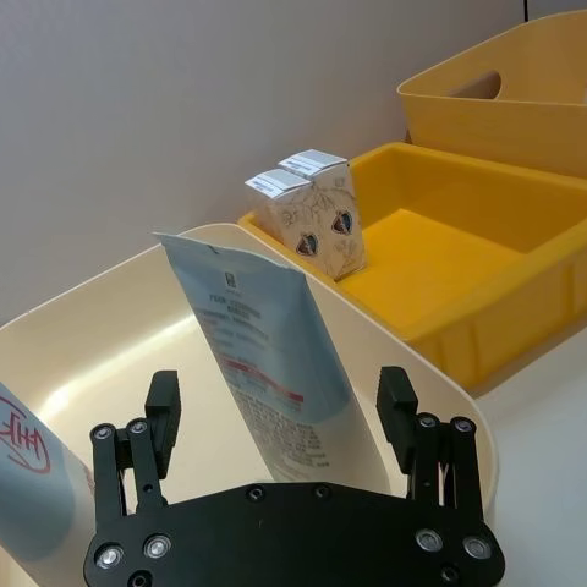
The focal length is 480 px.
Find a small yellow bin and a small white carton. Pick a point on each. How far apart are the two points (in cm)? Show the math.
Small yellow bin: pixel (491, 256), depth ≈ 38.6 cm
Small white carton: pixel (328, 170), depth ≈ 37.5 cm
Difference across the image ≈ 14.8 cm
Depth difference = 38.6 - 37.5 = 1.1 cm
Total distance = √(difference across the image² + depth difference²) = √(14.8² + 1.1²) = 14.8 cm
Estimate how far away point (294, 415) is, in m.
0.167
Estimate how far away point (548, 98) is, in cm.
50.8
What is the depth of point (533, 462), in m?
0.243
